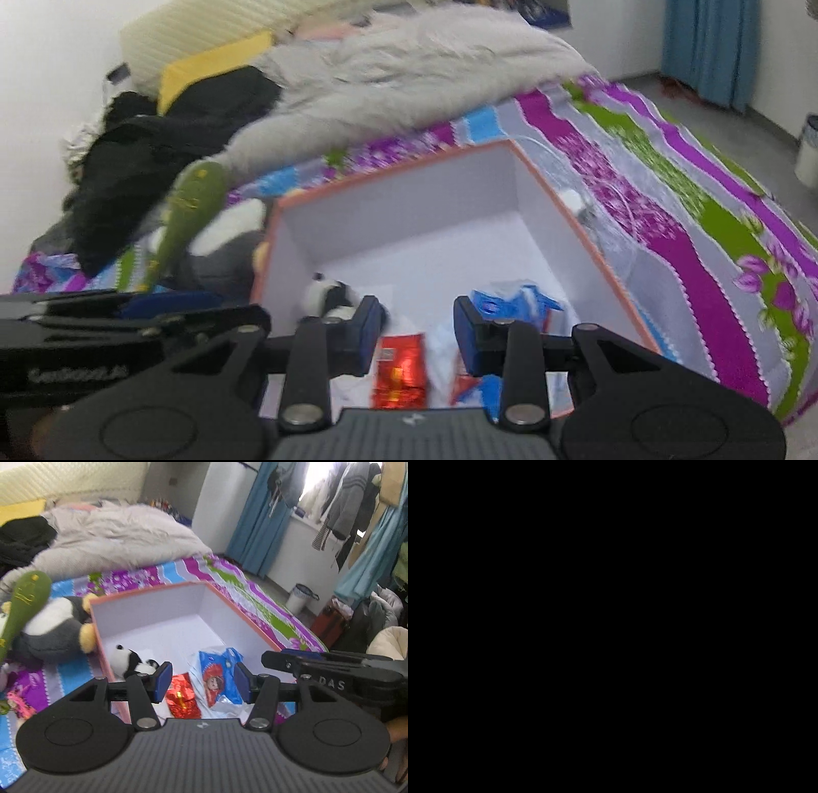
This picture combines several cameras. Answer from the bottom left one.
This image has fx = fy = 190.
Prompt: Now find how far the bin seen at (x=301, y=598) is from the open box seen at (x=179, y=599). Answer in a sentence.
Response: The distance separating the open box seen at (x=179, y=599) and the bin seen at (x=301, y=598) is roughly 71.4 in.

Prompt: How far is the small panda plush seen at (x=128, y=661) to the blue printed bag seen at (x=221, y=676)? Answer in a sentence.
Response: Taking depth into account, the small panda plush seen at (x=128, y=661) and the blue printed bag seen at (x=221, y=676) are 7.3 in apart.

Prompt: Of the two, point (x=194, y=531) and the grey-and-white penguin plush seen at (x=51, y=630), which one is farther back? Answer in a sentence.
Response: For point (x=194, y=531) versus the grey-and-white penguin plush seen at (x=51, y=630), the deeper object is point (x=194, y=531).

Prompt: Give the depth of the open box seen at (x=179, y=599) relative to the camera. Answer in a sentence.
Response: From the look of it, the open box seen at (x=179, y=599) is 19.6 in from the camera.

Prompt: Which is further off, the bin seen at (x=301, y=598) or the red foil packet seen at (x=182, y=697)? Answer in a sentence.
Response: Measured from the camera, the farther of the bin seen at (x=301, y=598) and the red foil packet seen at (x=182, y=697) is the bin.

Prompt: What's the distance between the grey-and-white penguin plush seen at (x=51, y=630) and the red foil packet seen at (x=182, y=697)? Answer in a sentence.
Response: The straight-line distance between the grey-and-white penguin plush seen at (x=51, y=630) and the red foil packet seen at (x=182, y=697) is 11.3 in.

